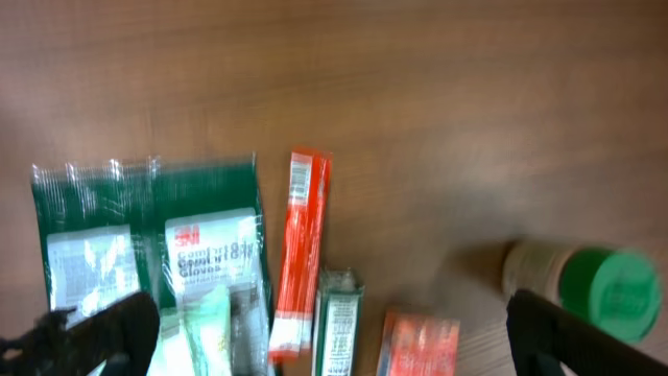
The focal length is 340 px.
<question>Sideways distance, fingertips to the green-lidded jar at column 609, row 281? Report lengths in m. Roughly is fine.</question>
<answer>right by 0.19</answer>
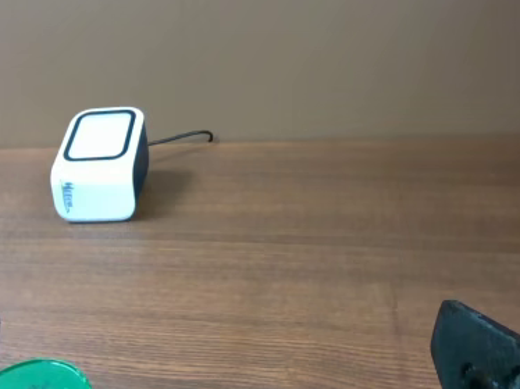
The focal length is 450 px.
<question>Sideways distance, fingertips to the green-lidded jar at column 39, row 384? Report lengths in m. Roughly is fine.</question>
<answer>left by 0.08</answer>
